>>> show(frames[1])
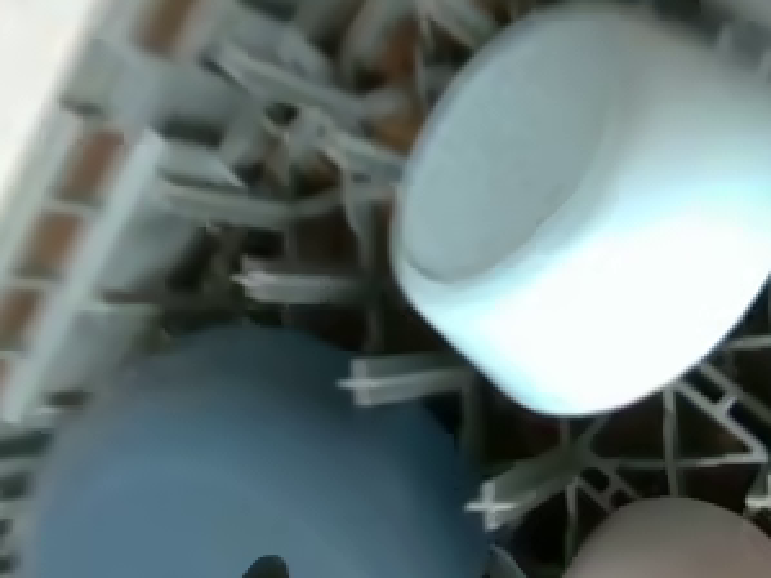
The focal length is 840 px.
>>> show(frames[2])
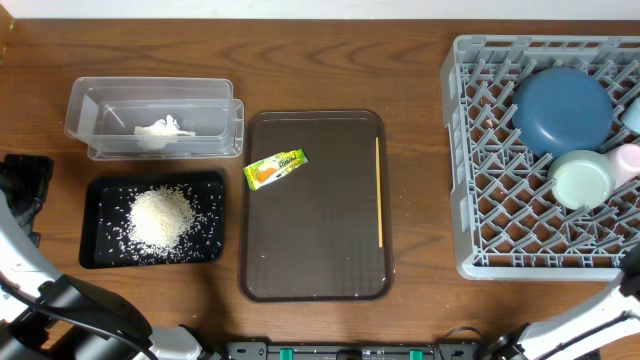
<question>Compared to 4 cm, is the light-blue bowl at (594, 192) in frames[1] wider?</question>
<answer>yep</answer>
